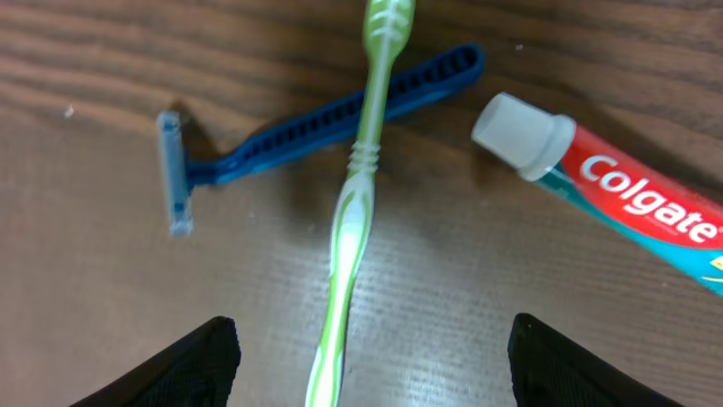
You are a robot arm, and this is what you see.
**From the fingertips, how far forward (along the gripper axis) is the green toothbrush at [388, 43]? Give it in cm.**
5.4

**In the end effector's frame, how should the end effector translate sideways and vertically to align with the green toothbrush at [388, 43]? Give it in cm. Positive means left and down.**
[-0.8, -6.7]

